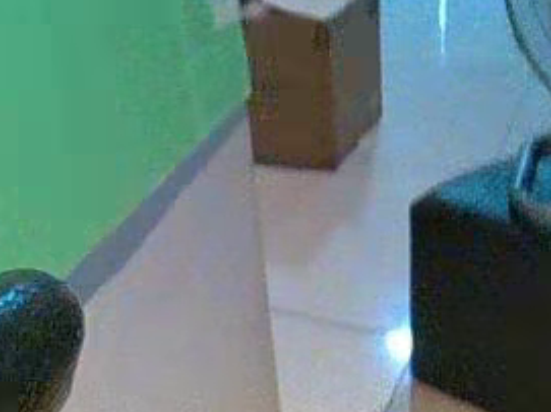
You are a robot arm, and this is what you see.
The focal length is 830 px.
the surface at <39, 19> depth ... 0.351 meters
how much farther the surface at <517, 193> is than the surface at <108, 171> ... 0.492 meters
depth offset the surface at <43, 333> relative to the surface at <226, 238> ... -0.468 meters
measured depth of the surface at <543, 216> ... 0.885 meters
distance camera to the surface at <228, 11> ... 0.507 meters
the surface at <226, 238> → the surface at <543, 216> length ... 0.454 meters
